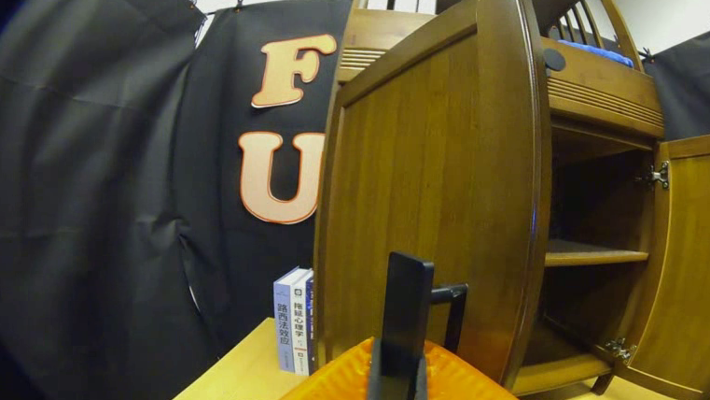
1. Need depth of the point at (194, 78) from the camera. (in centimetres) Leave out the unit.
79.5
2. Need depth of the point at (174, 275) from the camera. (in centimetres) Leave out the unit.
80.0
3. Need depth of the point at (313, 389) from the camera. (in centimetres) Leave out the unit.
8.8
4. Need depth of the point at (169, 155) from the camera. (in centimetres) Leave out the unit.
78.1
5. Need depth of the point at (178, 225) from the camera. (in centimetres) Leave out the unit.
80.4
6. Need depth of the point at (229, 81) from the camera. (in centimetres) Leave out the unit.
77.7
